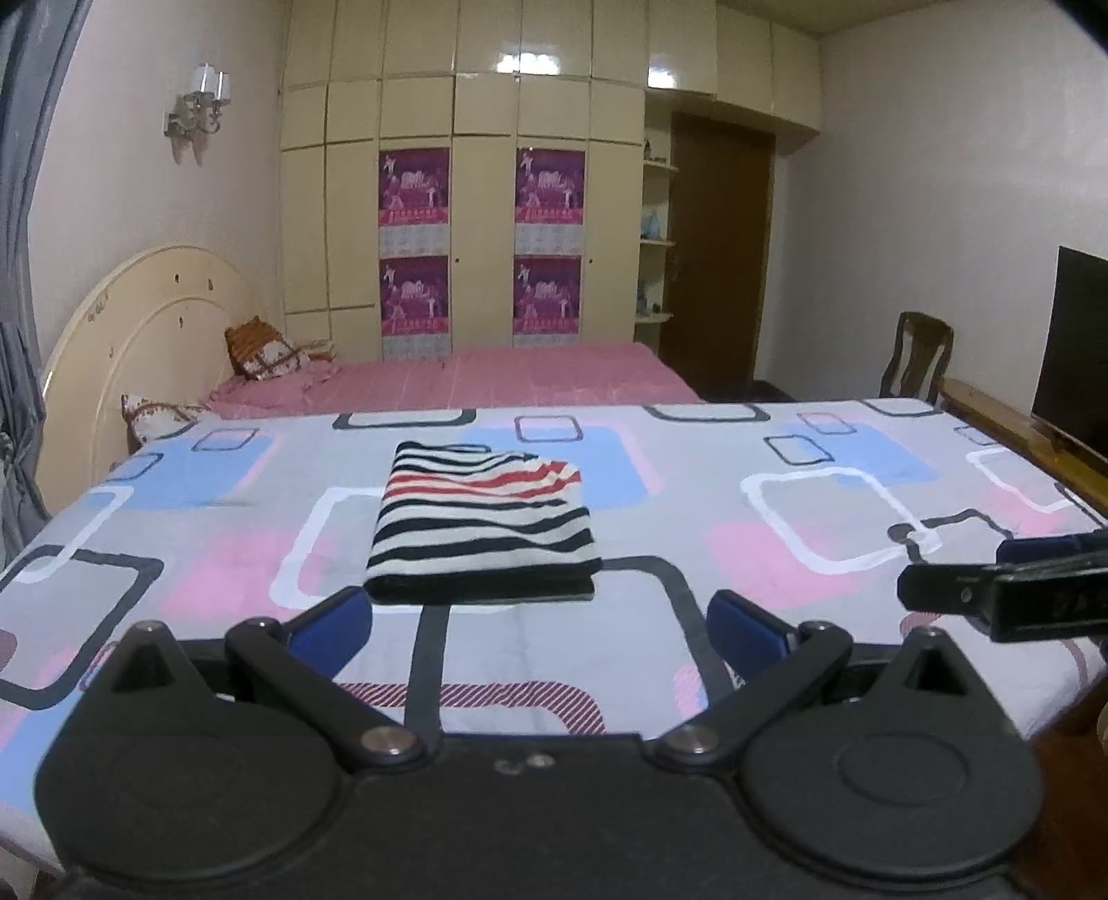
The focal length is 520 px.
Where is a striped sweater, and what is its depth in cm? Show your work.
Location: (471, 523)
Endpoints: (377, 521), (589, 527)
Apparent size = sqrt((589 - 377)**2 + (527 - 521)**2) = 212 px
Physical size ~ 21.2 cm
Depth = focal length * physical size / apparent size = 520 * 21.2 / 212 = 52.0 cm
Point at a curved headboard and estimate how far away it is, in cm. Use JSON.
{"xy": [147, 329], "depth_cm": 121.9}
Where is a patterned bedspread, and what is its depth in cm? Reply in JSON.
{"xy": [802, 507], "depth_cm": 63.0}
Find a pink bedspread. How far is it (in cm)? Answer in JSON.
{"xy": [590, 373], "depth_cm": 199.5}
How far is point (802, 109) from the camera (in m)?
2.438
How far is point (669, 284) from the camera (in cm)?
335.3
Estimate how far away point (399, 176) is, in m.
2.394
